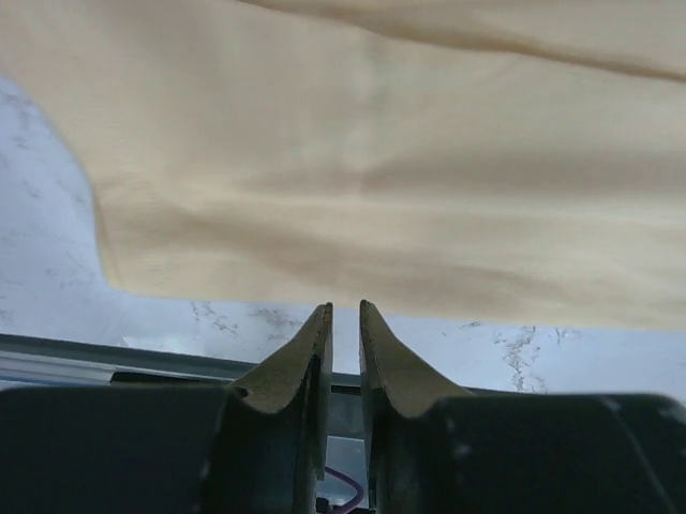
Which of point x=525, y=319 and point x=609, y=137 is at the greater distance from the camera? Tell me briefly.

My answer is point x=525, y=319.

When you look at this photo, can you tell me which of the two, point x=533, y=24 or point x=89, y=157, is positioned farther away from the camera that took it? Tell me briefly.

Point x=89, y=157 is the more distant one.

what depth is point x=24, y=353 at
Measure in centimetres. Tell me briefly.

It's roughly 37.7 cm from the lens.

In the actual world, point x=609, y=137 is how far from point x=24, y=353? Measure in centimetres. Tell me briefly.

47.0 cm or so.

